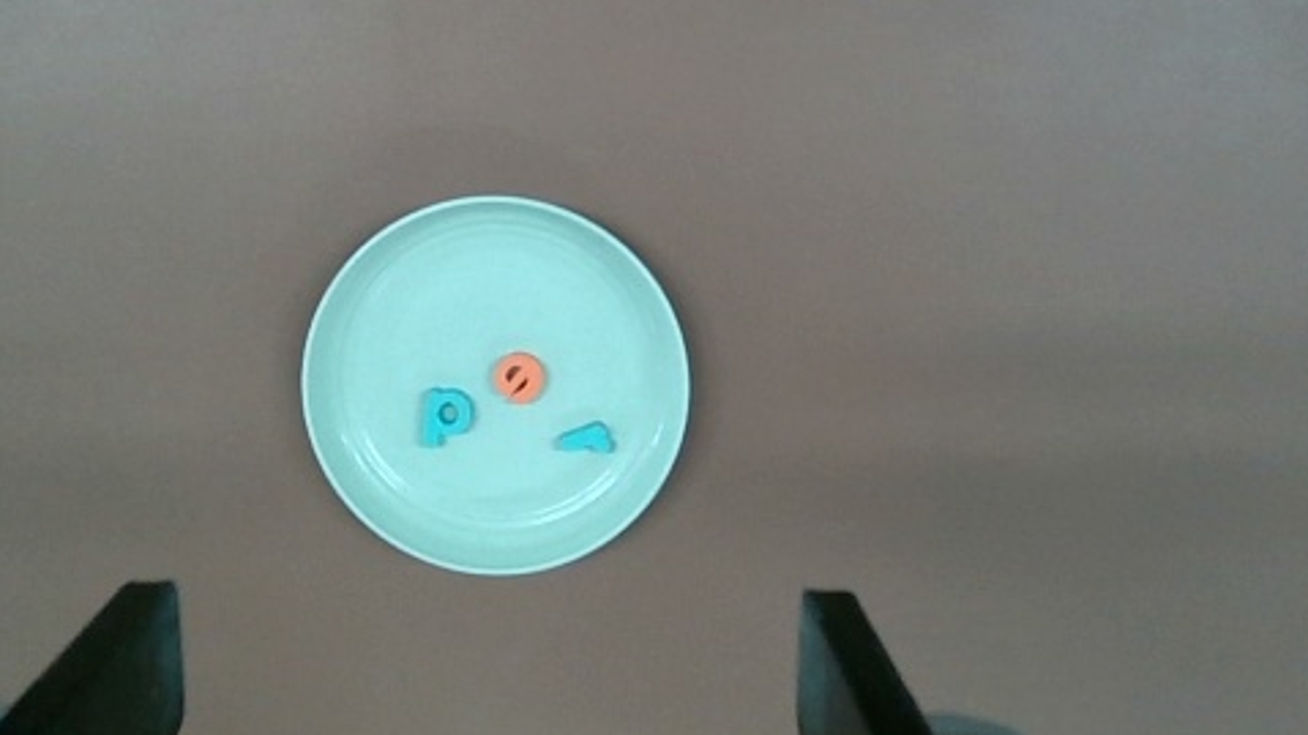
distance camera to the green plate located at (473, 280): 552 millimetres.
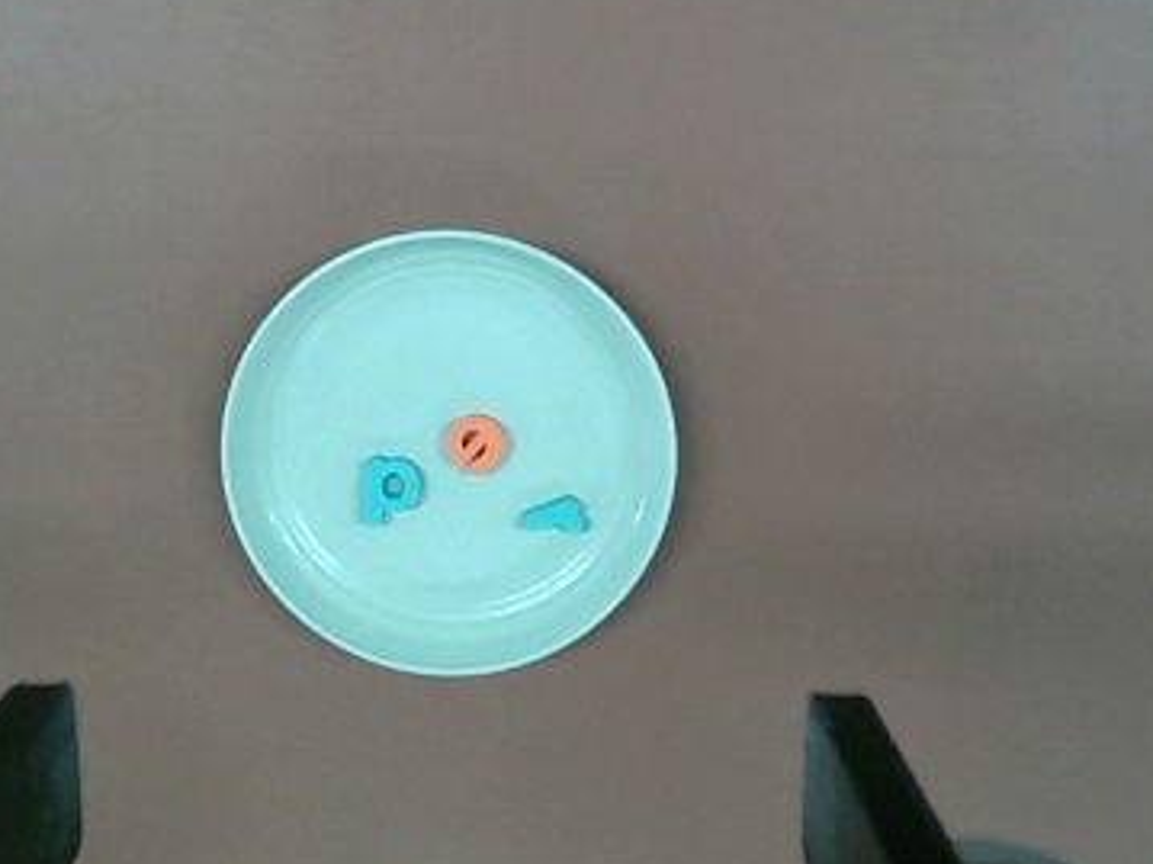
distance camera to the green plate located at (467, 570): 564 millimetres.
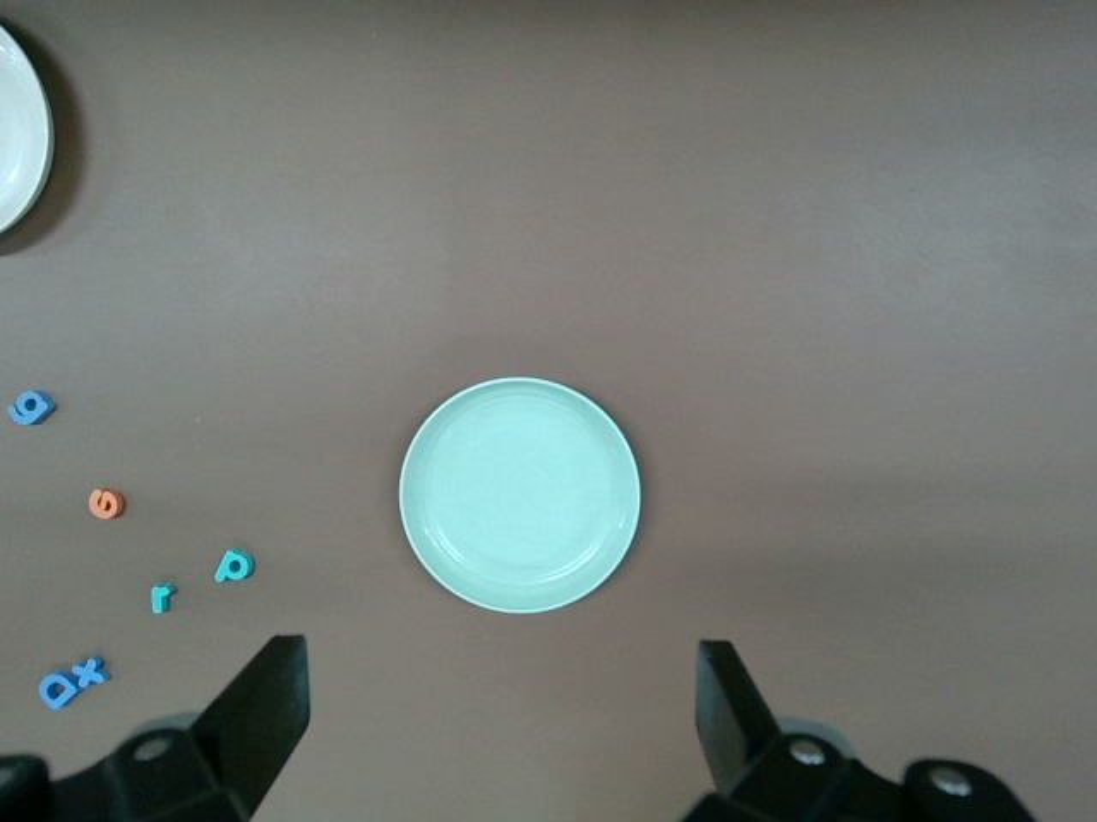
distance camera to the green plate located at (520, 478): 562 millimetres.
